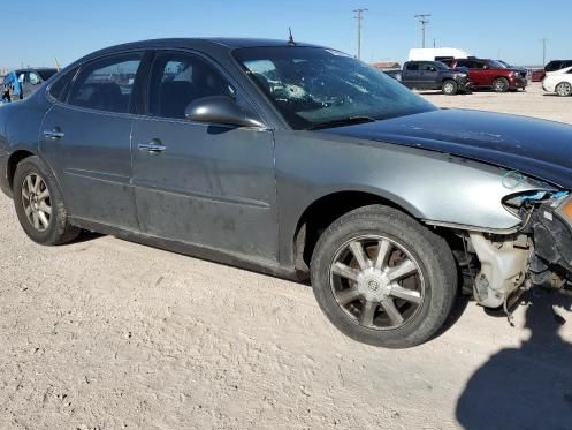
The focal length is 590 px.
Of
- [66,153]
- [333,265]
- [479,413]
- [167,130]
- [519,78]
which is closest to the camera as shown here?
[479,413]

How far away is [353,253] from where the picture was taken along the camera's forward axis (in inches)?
121

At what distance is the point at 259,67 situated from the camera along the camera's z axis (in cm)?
364

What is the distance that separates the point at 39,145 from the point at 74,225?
67 centimetres

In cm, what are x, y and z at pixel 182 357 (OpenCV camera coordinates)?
(-54, 74, 312)

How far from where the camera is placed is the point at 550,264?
2633mm

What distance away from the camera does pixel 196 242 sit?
148 inches

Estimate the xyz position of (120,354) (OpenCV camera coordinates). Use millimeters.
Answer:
(-876, 737, 3183)

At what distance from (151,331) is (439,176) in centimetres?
185

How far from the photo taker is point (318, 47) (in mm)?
4360

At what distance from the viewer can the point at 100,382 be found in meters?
2.91

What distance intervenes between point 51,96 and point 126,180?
4.23ft

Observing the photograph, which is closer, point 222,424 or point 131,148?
point 222,424

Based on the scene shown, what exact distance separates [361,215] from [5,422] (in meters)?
1.88

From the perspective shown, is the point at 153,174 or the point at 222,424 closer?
the point at 222,424

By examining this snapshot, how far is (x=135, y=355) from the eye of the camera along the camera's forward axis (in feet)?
10.4

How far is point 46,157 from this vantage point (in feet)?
15.2

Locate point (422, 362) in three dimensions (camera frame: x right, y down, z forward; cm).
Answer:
(69, 74, 294)

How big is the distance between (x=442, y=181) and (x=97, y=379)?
6.28 ft

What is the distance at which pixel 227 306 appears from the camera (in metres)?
3.70

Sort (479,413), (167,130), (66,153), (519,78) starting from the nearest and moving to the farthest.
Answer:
1. (479,413)
2. (167,130)
3. (66,153)
4. (519,78)

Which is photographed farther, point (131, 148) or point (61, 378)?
point (131, 148)

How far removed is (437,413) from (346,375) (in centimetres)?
50
